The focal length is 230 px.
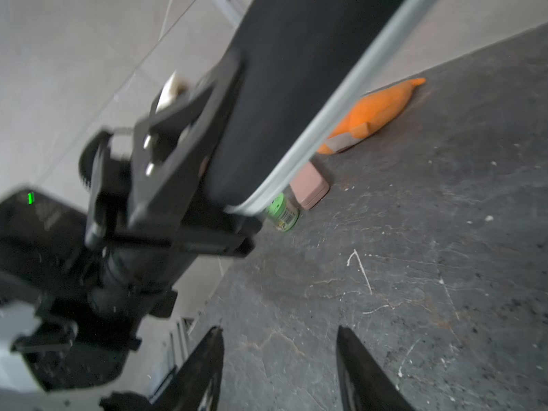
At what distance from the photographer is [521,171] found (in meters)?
0.23

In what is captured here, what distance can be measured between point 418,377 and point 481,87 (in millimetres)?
365

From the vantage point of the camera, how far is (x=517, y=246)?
0.655 ft

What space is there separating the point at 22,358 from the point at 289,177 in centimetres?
21.9

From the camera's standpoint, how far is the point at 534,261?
0.19 meters

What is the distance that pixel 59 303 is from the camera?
158mm

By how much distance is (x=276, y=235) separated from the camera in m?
0.52

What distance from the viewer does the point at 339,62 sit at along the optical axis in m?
0.07

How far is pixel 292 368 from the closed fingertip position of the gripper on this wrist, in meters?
0.26

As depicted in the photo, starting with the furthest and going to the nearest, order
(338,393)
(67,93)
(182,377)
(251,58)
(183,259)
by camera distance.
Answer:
(67,93) → (338,393) → (183,259) → (251,58) → (182,377)

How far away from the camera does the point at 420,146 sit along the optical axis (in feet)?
1.13

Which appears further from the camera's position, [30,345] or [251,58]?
[30,345]

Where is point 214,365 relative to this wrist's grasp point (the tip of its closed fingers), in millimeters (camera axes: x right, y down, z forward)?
(-26, 4, -9)

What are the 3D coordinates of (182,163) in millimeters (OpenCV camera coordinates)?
(-42, -18, 108)

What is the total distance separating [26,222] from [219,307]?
432 millimetres

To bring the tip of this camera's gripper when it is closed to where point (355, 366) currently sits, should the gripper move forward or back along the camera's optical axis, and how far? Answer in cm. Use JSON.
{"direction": "back", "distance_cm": 2.1}

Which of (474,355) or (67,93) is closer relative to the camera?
(474,355)

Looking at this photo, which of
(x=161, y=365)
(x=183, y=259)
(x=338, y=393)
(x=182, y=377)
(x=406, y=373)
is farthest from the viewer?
(x=161, y=365)

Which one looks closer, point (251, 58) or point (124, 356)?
point (251, 58)

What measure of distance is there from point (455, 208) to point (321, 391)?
0.818 feet

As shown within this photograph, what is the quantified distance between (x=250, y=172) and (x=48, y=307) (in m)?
0.16

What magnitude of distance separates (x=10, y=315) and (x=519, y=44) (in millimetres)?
603

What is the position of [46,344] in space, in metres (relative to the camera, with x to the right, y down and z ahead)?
(-0.156, 0.089, 0.164)

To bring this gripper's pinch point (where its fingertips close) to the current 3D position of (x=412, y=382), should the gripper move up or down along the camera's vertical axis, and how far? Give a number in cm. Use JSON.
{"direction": "down", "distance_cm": 10.0}

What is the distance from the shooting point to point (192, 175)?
111mm

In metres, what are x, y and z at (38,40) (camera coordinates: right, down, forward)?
(-0.476, -0.312, 0.483)

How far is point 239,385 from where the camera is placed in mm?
361
